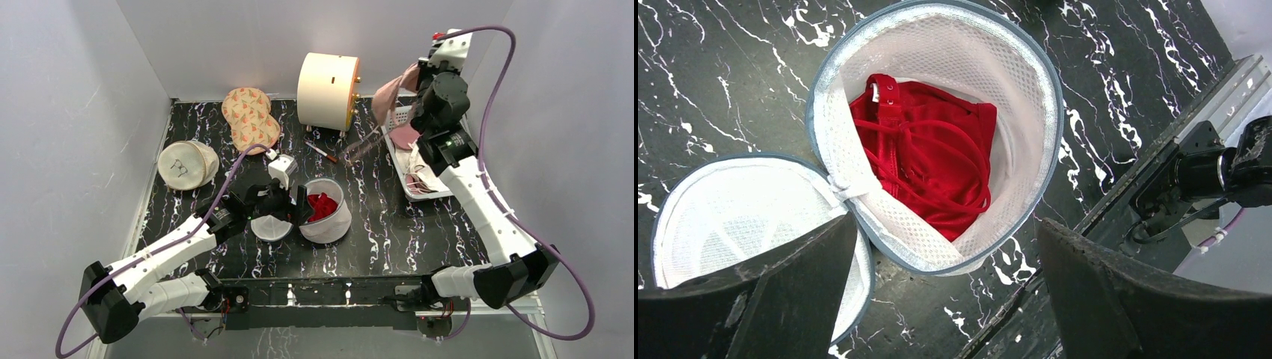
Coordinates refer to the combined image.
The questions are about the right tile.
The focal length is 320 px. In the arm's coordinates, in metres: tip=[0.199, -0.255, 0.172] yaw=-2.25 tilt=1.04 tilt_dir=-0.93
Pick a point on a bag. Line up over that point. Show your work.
Bag: at (1042, 83)
Where the gripper would land: (909, 222)
Error right in the picture ≈ 0.066 m
Error up in the picture ≈ 0.083 m
Picture right, in the arm's axes = (cos(yaw), sin(yaw)) = (cos(-2.25), sin(-2.25)) = (-0.628, -0.778)
Picture up, in the arm's axes = (-sin(yaw), cos(yaw)) = (0.778, -0.628)
Move = error right × picture right + error up × picture up = 0.066 × (-0.628, -0.778) + 0.083 × (0.778, -0.628) = (0.023, -0.103) m
Target = tip + move = (0.199, -0.255) + (0.023, -0.103) = (0.222, -0.358) m
Distance to move = √(0.023² + (-0.103)²) = 0.106 m
Lined up before moving (within 0.02 m)? 0.106 ≥ 0.02, so no
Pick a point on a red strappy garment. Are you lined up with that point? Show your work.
Red strappy garment: at (937, 164)
Where the gripper would land: (909, 222)
Error right in the picture ≈ 0.033 m
Error up in the picture ≈ 0.046 m
Picture right, in the arm's axes = (cos(yaw), sin(yaw)) = (cos(-2.25), sin(-2.25)) = (-0.628, -0.778)
Picture up, in the arm's axes = (-sin(yaw), cos(yaw)) = (0.778, -0.628)
Move = error right × picture right + error up × picture up = 0.033 × (-0.628, -0.778) + 0.046 × (0.778, -0.628) = (0.015, -0.055) m
Target = tip + move = (0.199, -0.255) + (0.015, -0.055) = (0.214, -0.310) m
Distance to move = √(0.015² + (-0.055)²) = 0.057 m
Lined up (within 0.02 m)? 0.057 ≥ 0.02, so no
